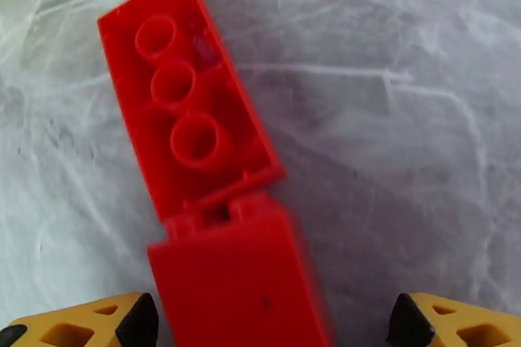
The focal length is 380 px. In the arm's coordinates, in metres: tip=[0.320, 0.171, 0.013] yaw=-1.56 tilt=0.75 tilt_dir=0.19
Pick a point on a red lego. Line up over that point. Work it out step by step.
Red lego: pixel (242, 303)
Going straight down, the gripper lands at: (279, 315)
Gap right in the image ≈ -0.004 m
Gap up in the image ≈ 0.008 m
Image right, in the arm's axes = (cos(yaw), sin(yaw)) = (cos(-1.56), sin(-1.56)) = (0.011, -1.000)
Image up, in the arm's axes = (-sin(yaw), cos(yaw)) = (1.000, 0.011)
Move = gap right · image right + gap up · image up = -0.004 · (0.011, -1.000) + 0.008 · (1.000, 0.011) = (0.008, 0.004) m
Goal = tip + move = (0.320, 0.171) + (0.008, 0.004) = (0.328, 0.175) m
Distance to move = √(0.008² + 0.004²) = 0.009 m
Lined up already (within 0.02 m)? 0.009 < 0.02, so yes
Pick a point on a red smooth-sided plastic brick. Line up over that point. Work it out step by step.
Red smooth-sided plastic brick: pixel (202, 145)
Going straight down, the gripper lands at: (279, 315)
Gap right in the image ≈ -0.018 m
Gap up in the image ≈ 0.043 m
Image right, in the arm's axes = (cos(yaw), sin(yaw)) = (cos(-1.56), sin(-1.56)) = (0.011, -1.000)
Image up, in the arm's axes = (-sin(yaw), cos(yaw)) = (1.000, 0.011)
Move = gap right · image right + gap up · image up = -0.018 · (0.011, -1.000) + 0.043 · (1.000, 0.011) = (0.043, 0.018) m
Goal = tip + move = (0.320, 0.171) + (0.043, 0.018) = (0.363, 0.189) m
Distance to move = √(0.043² + 0.018²) = 0.047 m
Lined up already (within 0.02 m)? 0.047 ≥ 0.02, so no
